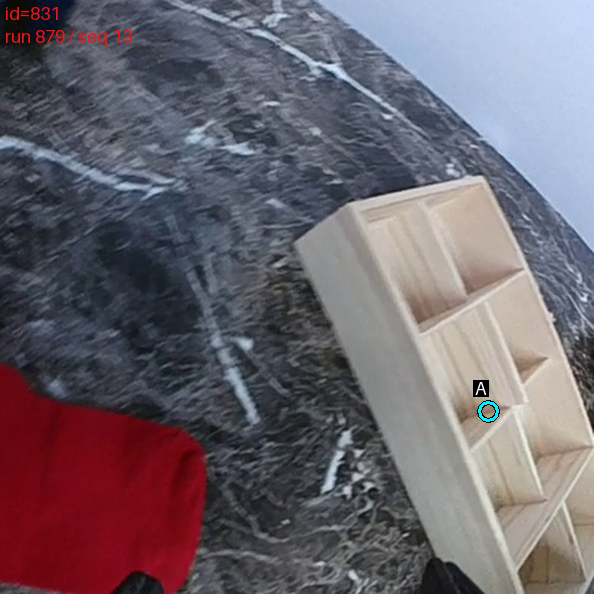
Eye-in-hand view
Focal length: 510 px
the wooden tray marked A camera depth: 32 cm
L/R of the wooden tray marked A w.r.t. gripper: right
